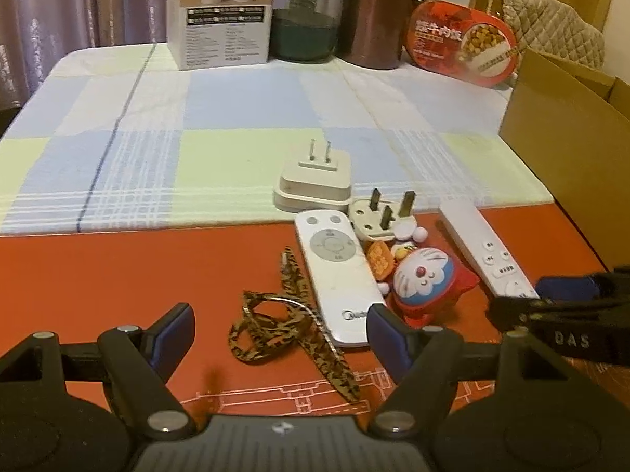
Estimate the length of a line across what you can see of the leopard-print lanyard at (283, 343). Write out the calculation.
Real size ≈ 4.7 cm
Endpoints: (245, 362), (321, 325)
Size in the image = √((321 − 245)² + (362 − 325)²) = 85 px
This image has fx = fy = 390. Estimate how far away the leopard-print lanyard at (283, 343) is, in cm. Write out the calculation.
Distance from the camera = focal length × real size / size in the image = 390 × 4.7 / 85 = 21.6 cm
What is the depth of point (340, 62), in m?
0.578
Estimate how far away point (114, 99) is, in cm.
42.5
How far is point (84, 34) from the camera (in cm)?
119.4
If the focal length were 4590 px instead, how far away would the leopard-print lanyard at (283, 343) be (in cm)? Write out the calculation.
Distance from the camera = focal length × real size / size in the image = 4590 × 4.7 / 85 = 253.8 cm
